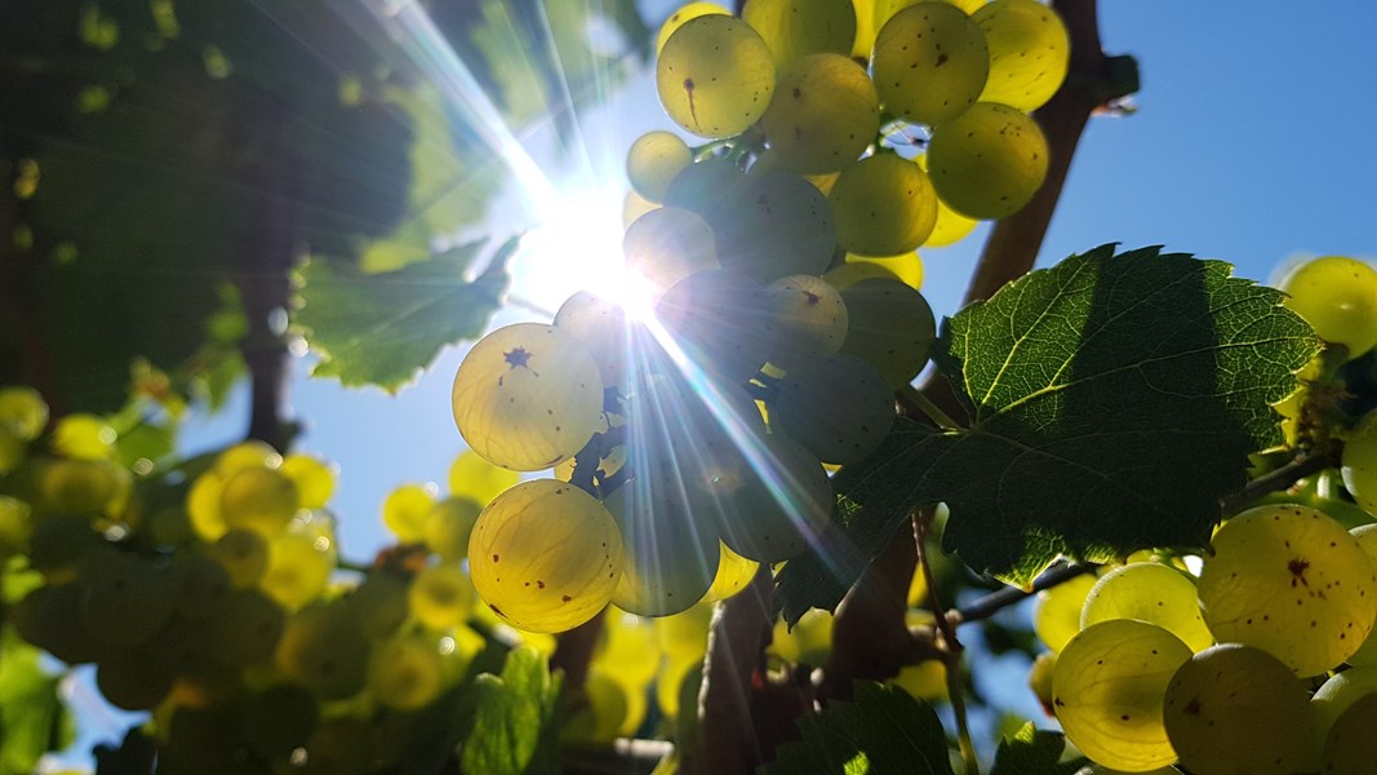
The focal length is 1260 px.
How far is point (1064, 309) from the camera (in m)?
0.155
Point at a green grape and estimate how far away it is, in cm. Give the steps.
Location: (528, 395)
Endpoints: (454, 421), (596, 372)
Size in pixels = √((596 − 454)² + (421 − 372)²) = 150 px
True size ≈ 1.5 cm
Distance from the camera = focal length × true size ÷ size in pixels = 1260 × 1.5 ÷ 150 = 12.6 cm
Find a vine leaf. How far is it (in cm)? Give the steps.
Location: (1082, 420)
Endpoints: (780, 576), (1288, 311)
Size in pixels = √((1288 − 780)² + (576 − 311)²) = 573 px
True size ≈ 6.6 cm
Distance from the camera = focal length × true size ÷ size in pixels = 1260 × 6.6 ÷ 573 = 14.5 cm
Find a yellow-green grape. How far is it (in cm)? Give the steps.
Location: (546, 556)
Endpoints: (474, 528), (616, 584)
Size in pixels = √((616 − 474)² + (584 − 528)²) = 153 px
True size ≈ 1.5 cm
Distance from the camera = focal length × true size ÷ size in pixels = 1260 × 1.5 ÷ 153 = 12.4 cm
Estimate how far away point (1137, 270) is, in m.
0.150
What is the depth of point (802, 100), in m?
0.162
